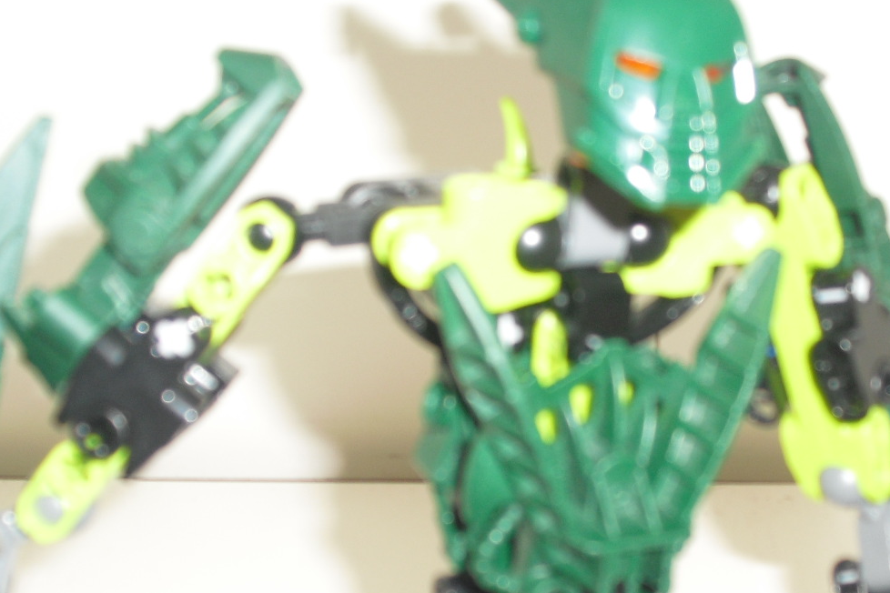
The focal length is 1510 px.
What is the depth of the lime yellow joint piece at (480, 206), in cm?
29.6
